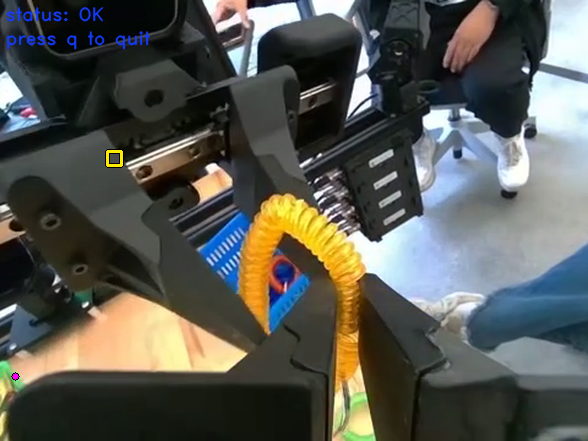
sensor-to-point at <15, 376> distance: 0.446 meters.
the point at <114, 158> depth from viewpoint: 0.119 meters.
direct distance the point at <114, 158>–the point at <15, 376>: 0.458 meters.
